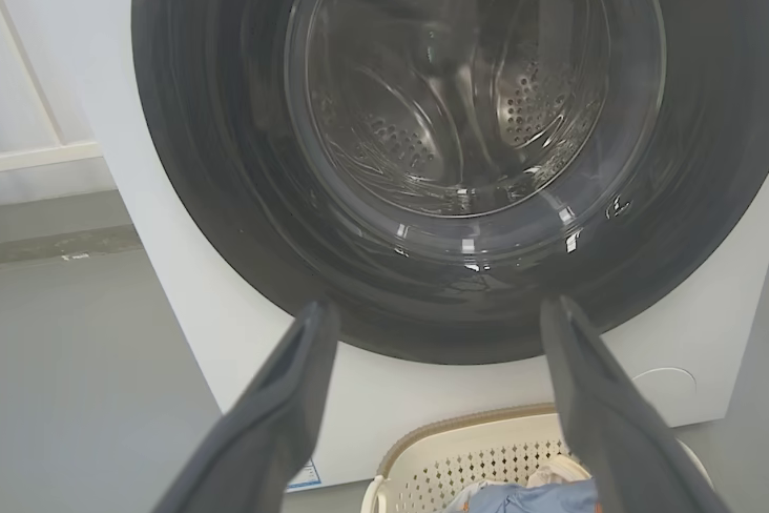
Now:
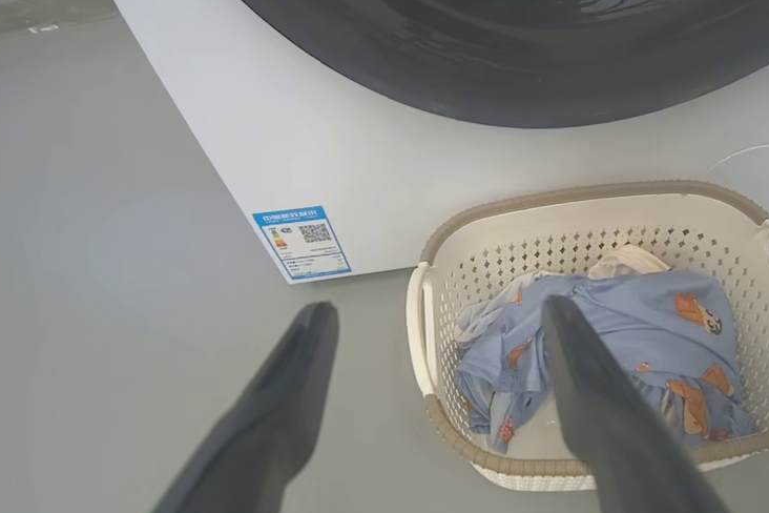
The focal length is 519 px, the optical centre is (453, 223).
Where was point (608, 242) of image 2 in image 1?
[543, 453]
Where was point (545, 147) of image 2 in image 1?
[482, 372]
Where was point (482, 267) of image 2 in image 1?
[435, 478]
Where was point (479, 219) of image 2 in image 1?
[429, 436]
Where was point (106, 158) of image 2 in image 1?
[111, 375]
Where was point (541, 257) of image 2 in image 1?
[486, 467]
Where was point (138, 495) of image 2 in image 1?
out of view
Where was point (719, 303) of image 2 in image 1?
hidden
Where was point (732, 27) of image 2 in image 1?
[598, 288]
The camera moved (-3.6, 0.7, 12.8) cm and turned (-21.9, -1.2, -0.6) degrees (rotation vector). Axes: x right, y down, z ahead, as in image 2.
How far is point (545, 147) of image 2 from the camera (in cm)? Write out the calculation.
Same point in image 1: (482, 372)
Lens distortion: small
Without the rotation = (482, 372) rotated by (21.9, 1.2, 0.6) degrees = (491, 170)
Parallax in x = 491 - 545 = -54 px
Pixels from centre = 491 - 453 = 38 px
Depth = (focal length * move right - pixels from centre * move ahead) / parallax = (519 * (-3.6) - 38 * 12.8) / (-54) = (-1868.4 - 486.4) / (-54) = -2354.8 / (-54) = 43.6 cm
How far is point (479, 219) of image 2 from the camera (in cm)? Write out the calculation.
Same point in image 1: (429, 436)
Lens distortion: small
Without the rotation = (429, 436) rotated by (21.9, 1.2, 0.6) degrees = (440, 226)
Parallax in x = 440 - 479 = -39 px
Pixels from centre = 440 - 453 = -13 px
Depth = (focal length * move right - pixels from centre * move ahead) / parallax = (519 * (-3.6) - (-13) * 12.8) / (-39) = (-1868.4 - (-166.4)) / (-39) = -1702 / (-39) = 43.6 cm
